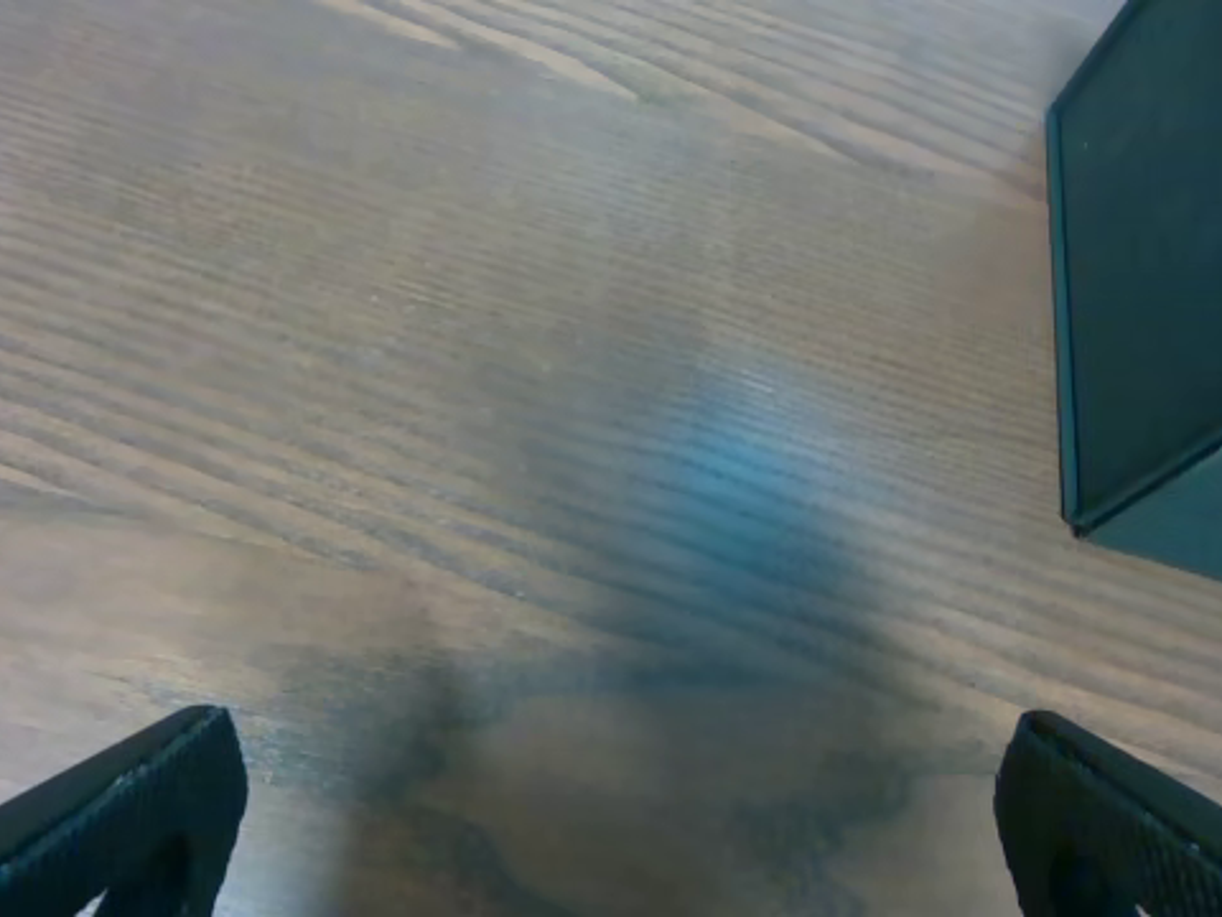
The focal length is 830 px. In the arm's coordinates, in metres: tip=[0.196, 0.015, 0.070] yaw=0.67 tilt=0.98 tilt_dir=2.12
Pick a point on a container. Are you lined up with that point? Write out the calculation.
Container: pixel (1220, 284)
Going straight down, the gripper lands at: (538, 829)
Offset right in the picture: about 0.144 m
Offset up in the picture: about 0.111 m
Picture right, in the arm's axes = (cos(yaw), sin(yaw)) = (cos(0.67), sin(0.67)) = (0.784, 0.621)
Picture up, in the arm's axes = (-sin(yaw), cos(yaw)) = (-0.621, 0.784)
Move = offset right * picture right + offset up * picture up = 0.144 * (0.784, 0.621) + 0.111 * (-0.621, 0.784) = (0.044, 0.176) m
Target = tip + move = (0.196, 0.015) + (0.044, 0.176) = (0.240, 0.191) m
Length of the move = sqrt(0.044^2 + 0.176^2) = 0.181 m
Lined up (within 0.02 m)? 0.181 >= 0.02, so no
